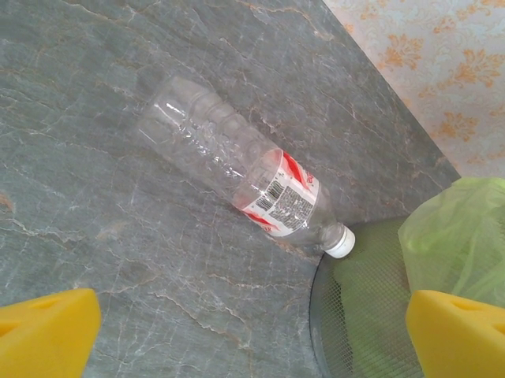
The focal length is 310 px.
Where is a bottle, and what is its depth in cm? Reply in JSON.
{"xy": [193, 129], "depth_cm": 22.9}
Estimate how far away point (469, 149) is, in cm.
47.8
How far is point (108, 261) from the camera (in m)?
0.239
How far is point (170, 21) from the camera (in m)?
0.302
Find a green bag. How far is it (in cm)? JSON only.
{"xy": [453, 236], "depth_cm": 21.5}
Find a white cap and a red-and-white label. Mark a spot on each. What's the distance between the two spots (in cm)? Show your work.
White cap: pixel (344, 246), depth ≈ 29.8 cm
Red-and-white label: pixel (285, 206), depth ≈ 25.6 cm
Difference in the image plane ≈ 7.4 cm
Depth difference = 29.8 - 25.6 = 4.2 cm
Distance = √(difference in the image plane² + depth difference²) = √(7.4² + 4.2²) = 8.5 cm
